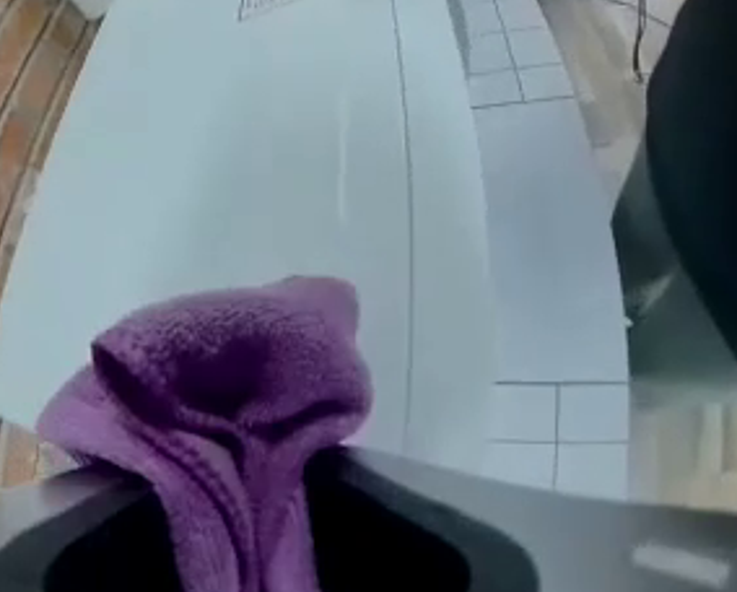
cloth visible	Yes
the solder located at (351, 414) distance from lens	No solder in this image
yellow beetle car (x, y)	No yellow beetle car in view
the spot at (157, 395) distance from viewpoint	0.080 m
